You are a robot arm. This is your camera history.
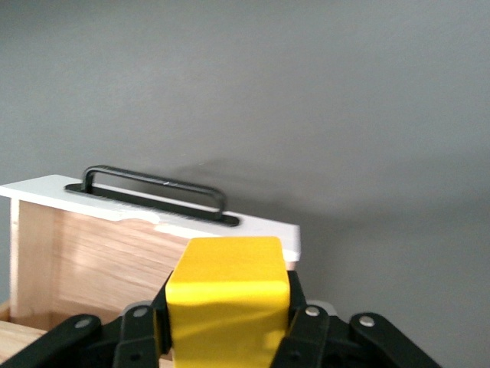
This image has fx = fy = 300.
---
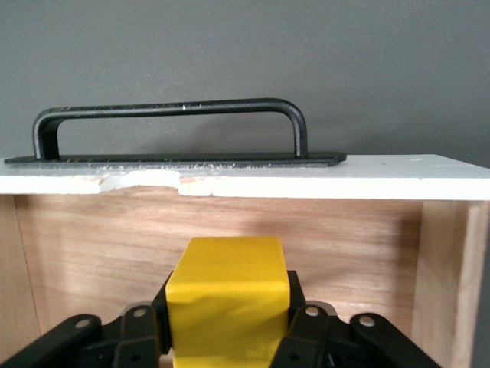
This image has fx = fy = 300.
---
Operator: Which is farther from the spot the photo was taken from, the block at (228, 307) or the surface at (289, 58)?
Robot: I think the surface at (289, 58).
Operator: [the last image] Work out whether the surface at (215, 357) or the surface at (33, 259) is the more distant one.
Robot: The surface at (33, 259) is further away.
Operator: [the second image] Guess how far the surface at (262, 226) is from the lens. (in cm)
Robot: 20.2 cm or so.
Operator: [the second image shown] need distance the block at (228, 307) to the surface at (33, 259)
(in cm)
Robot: About 20.5 cm, straight-line.
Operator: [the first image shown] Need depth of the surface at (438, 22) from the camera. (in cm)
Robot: Close to 37.3 cm.
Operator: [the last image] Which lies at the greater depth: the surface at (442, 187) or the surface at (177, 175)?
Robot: Probably the surface at (177, 175).
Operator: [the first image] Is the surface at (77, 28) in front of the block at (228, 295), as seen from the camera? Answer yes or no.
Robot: No
